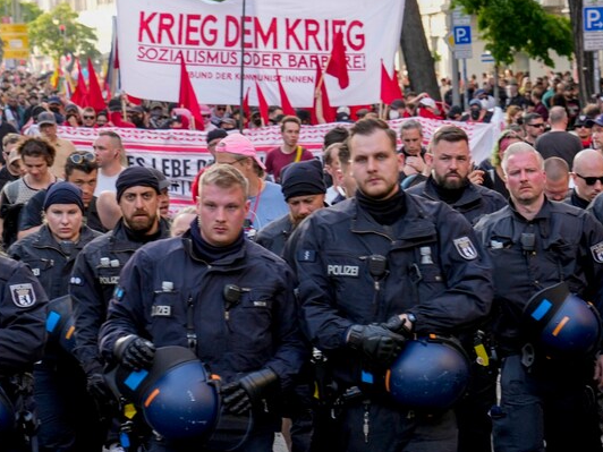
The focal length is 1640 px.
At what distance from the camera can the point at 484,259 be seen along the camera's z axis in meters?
6.80

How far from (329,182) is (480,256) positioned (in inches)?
271

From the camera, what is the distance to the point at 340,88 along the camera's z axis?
1817 cm

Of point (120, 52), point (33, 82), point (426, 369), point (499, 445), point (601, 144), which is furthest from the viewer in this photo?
point (33, 82)

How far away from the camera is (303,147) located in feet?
53.2

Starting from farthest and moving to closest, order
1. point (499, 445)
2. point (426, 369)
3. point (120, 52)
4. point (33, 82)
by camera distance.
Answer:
point (33, 82), point (120, 52), point (499, 445), point (426, 369)

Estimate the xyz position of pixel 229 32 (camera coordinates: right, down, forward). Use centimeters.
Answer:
(-78, -211, 1780)

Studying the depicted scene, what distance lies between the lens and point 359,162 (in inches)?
268

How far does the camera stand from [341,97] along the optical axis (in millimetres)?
18188

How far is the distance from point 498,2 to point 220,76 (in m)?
11.2

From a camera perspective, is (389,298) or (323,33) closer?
(389,298)

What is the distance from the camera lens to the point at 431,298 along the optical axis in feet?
21.8

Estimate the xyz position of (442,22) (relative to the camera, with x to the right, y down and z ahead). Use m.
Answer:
(5.63, -8.15, 65.49)

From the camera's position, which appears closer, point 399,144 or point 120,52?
point 399,144

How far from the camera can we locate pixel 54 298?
838cm

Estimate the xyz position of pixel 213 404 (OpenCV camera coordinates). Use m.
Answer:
(-0.33, 0.68, 6.18)

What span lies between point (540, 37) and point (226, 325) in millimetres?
23565

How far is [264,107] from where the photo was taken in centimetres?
1838

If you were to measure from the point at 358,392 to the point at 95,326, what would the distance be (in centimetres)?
145

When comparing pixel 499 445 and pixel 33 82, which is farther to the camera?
pixel 33 82

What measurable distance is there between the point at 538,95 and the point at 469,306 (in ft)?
85.5

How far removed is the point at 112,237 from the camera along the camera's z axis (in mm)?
7885

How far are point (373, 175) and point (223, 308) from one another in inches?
33.9
